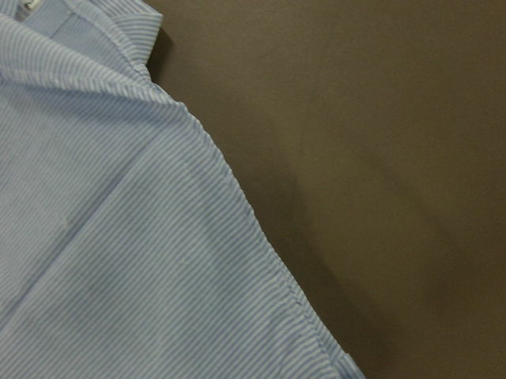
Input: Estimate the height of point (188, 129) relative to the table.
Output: 0.019 meters
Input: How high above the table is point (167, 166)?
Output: 0.020 meters
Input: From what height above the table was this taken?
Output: 0.180 meters
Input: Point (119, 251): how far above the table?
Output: 0.016 meters
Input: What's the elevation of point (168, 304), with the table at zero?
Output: 0.016 meters
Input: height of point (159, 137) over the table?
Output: 0.020 meters
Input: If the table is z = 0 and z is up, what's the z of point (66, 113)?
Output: 0.020 meters
